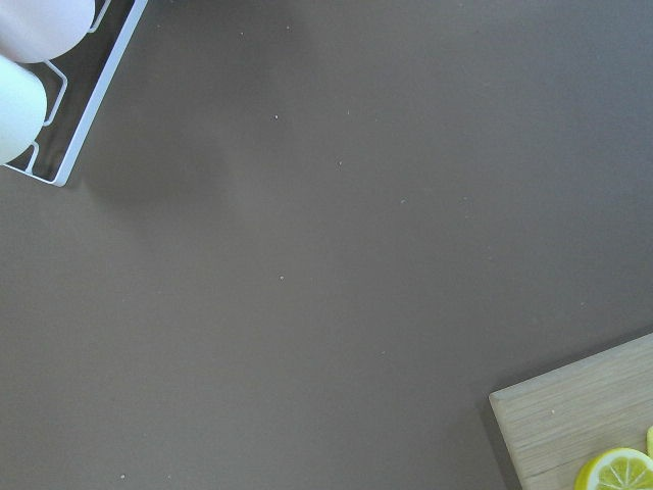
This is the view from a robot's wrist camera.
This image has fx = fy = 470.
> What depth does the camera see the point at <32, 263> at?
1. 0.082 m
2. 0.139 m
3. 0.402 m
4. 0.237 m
3
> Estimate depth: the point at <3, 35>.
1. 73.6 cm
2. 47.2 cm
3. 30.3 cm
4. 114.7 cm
3
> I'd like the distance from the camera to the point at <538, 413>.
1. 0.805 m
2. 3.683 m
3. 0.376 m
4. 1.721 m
3
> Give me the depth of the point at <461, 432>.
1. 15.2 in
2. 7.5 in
1
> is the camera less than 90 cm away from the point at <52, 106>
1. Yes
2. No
1
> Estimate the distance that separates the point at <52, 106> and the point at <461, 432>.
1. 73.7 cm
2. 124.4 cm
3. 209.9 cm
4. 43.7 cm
4
